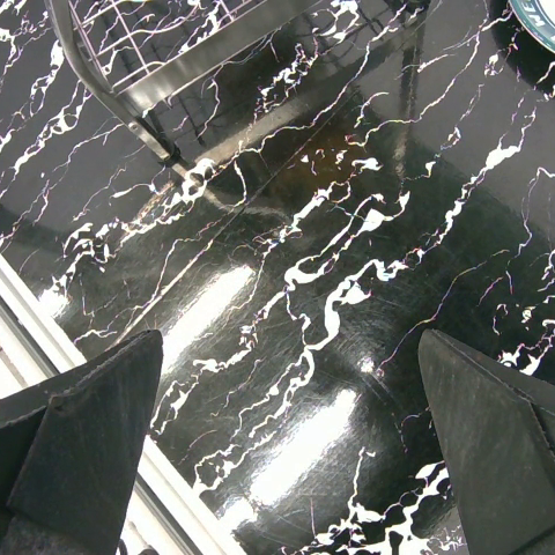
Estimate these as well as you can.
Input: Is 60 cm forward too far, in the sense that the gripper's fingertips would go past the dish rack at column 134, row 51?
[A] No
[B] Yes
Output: [B] Yes
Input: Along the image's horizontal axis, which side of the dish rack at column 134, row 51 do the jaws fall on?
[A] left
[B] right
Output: [B] right
